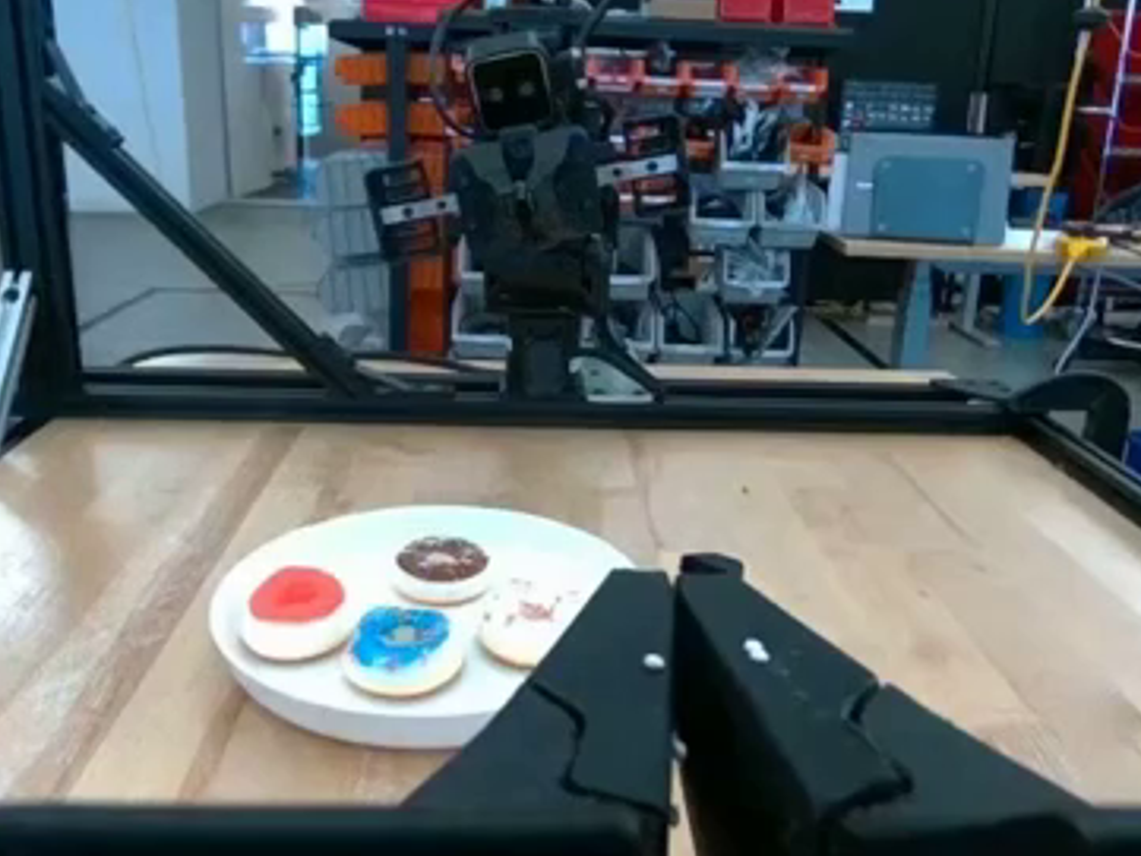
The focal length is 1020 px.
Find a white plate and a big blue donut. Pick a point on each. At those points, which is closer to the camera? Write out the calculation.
White plate: at (349, 544), depth ~ 51.7 cm
Big blue donut: at (406, 633), depth ~ 43.4 cm
Comparison: 43.4 < 51.7
Closer: big blue donut
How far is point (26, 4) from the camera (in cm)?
66.2
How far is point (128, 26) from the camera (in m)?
4.661
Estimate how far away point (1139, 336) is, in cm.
353.2
